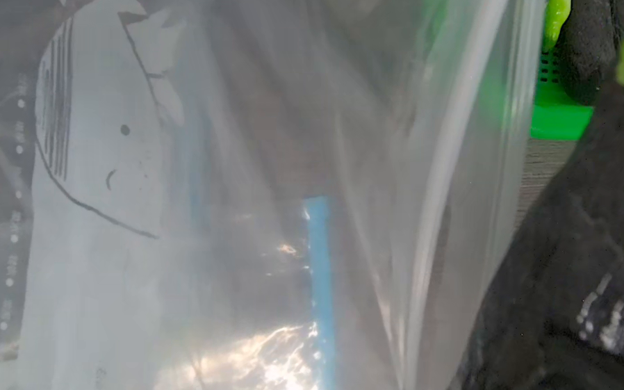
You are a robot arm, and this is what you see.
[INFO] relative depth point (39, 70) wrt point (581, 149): 18.3 cm
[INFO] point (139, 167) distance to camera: 26.3 cm
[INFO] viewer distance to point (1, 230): 25.0 cm
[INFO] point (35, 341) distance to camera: 25.5 cm
